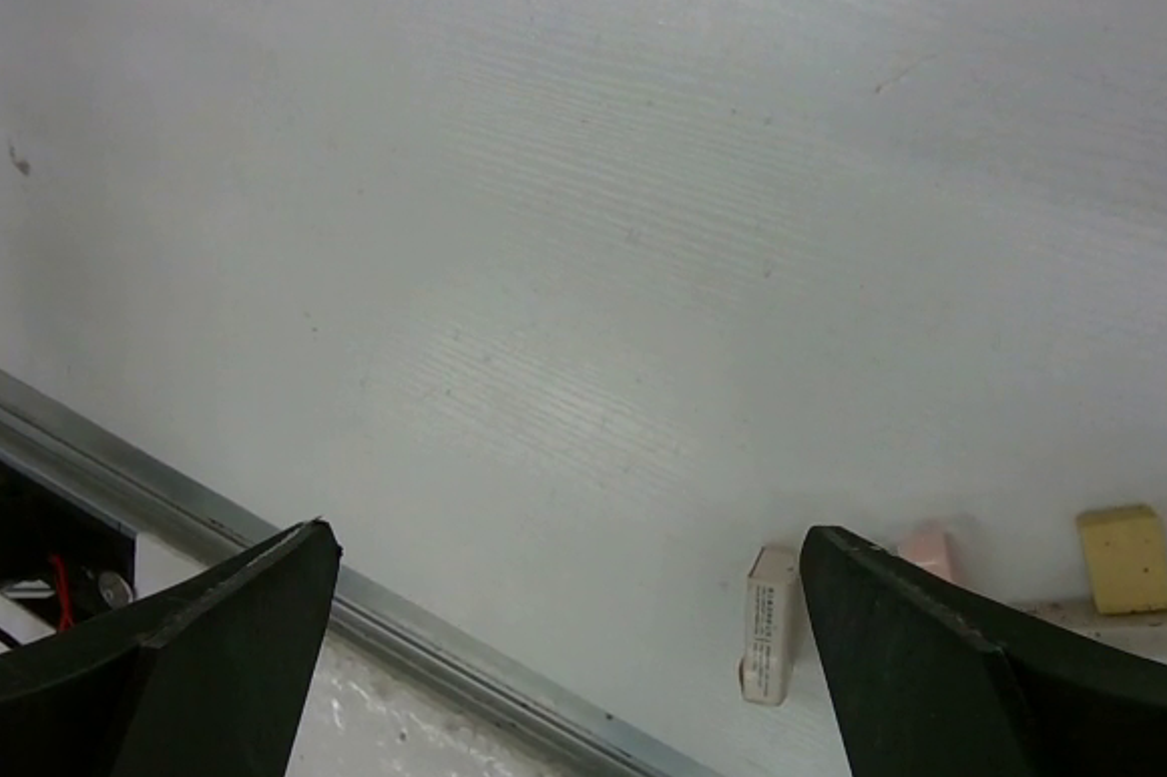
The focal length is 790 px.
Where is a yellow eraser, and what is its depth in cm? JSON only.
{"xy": [1125, 553], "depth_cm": 25.4}
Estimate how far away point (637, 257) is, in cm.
30.5
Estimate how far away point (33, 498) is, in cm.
52.0
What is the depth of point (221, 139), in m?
0.373
